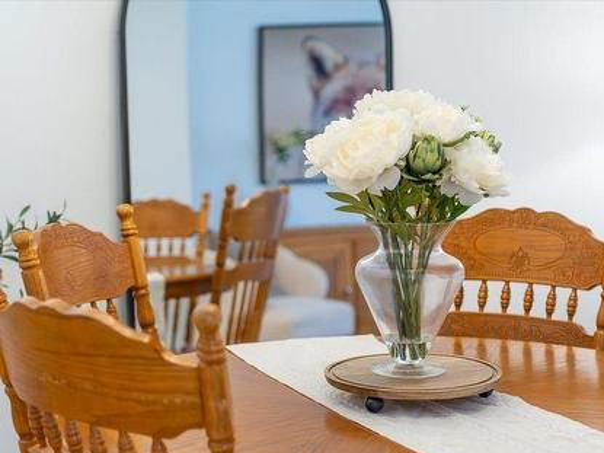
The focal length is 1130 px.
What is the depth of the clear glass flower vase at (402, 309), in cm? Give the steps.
Opposite edges: (409, 223), (409, 377)
True span ~ 26.6 cm
Span in pixels = 377 - 223 = 154 px
Distance = focal length * true span / span in pixels = 1130 * 26.6 / 154 = 195.2 cm
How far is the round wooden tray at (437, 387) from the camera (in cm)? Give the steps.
Opposite edges: (329, 383), (500, 371)
True span ~ 29.7 cm
Span in pixels = sqrt((500 - 329)**2 + (383 - 371)**2) = 171 px
Distance = focal length * true span / span in pixels = 1130 * 29.7 / 171 = 196.3 cm
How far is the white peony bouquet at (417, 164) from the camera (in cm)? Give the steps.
Opposite edges: (303, 157), (500, 157)
True span ~ 32.1 cm
Span in pixels = 500 - 303 = 197 px
Distance = focal length * true span / span in pixels = 1130 * 32.1 / 197 = 184.1 cm
